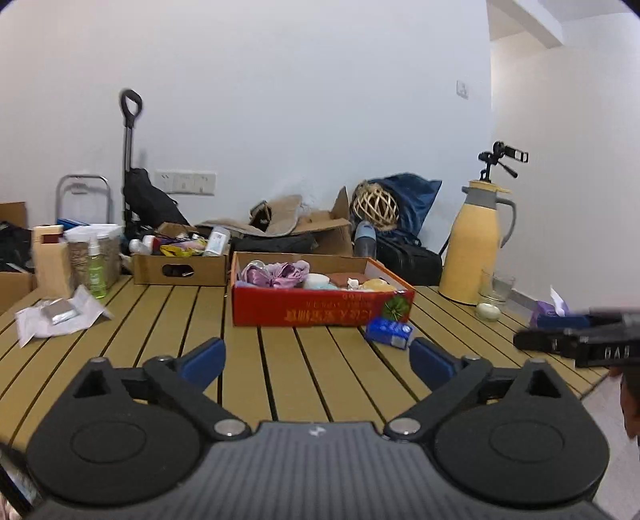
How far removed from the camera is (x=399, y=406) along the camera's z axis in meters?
0.318

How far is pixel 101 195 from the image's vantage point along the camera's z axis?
38.05 inches

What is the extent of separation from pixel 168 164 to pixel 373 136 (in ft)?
2.846

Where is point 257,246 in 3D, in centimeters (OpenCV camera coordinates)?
(-15.2, -5.2, 73.2)

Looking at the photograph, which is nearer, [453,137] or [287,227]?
[287,227]

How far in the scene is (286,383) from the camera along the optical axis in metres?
0.343

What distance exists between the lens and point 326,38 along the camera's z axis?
1.017m

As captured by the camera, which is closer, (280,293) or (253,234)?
(280,293)

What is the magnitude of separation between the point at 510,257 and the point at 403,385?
2.263 metres

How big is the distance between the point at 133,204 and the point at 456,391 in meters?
1.023

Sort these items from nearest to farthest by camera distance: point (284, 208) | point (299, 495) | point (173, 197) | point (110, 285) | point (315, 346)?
point (299, 495)
point (315, 346)
point (110, 285)
point (284, 208)
point (173, 197)

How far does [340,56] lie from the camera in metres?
1.059

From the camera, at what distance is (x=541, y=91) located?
1636 millimetres

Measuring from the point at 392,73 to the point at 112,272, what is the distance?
1.337 metres

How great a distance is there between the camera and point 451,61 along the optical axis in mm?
1173

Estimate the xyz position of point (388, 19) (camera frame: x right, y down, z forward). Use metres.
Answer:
(0.337, -1.192, 1.038)

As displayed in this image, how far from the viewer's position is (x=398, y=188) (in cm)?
113.1

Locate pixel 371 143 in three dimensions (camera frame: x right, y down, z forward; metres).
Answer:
(0.231, -0.540, 1.209)

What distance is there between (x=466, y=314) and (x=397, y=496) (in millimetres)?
662

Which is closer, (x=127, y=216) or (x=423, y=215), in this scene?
(x=127, y=216)

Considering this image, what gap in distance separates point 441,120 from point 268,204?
0.973 metres

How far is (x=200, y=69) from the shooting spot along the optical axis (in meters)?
0.940

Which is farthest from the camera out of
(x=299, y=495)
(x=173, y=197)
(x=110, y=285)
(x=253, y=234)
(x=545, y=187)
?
(x=545, y=187)
